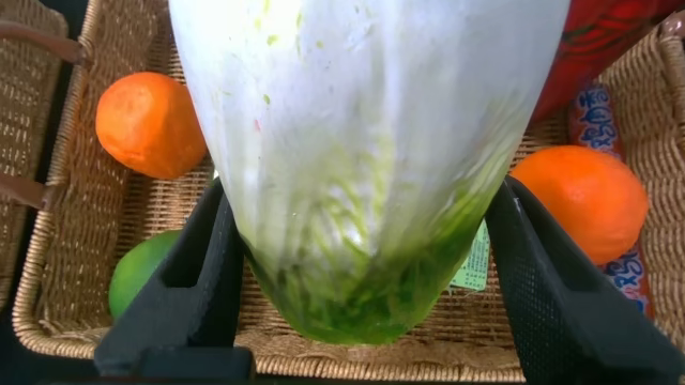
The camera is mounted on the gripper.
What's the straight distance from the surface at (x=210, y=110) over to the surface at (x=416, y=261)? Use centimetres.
6.1 cm.

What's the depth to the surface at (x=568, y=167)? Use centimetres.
19.8 cm.

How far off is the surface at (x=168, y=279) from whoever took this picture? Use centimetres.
8.0 cm.

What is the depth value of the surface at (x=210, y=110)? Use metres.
0.074 m.

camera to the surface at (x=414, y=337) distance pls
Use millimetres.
241 mm.

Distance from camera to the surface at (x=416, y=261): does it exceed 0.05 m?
Yep.

